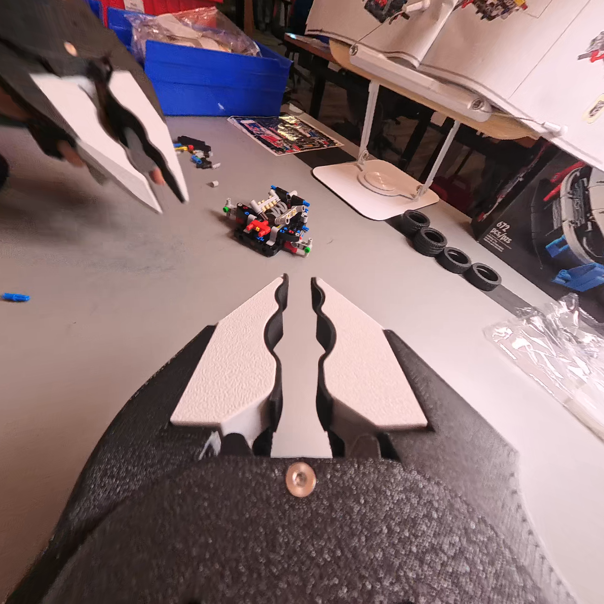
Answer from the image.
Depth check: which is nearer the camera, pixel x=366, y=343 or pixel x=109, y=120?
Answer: pixel x=366, y=343
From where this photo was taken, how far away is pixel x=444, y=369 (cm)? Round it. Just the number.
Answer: 25
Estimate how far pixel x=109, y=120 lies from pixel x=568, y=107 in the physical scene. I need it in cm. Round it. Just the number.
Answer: 45
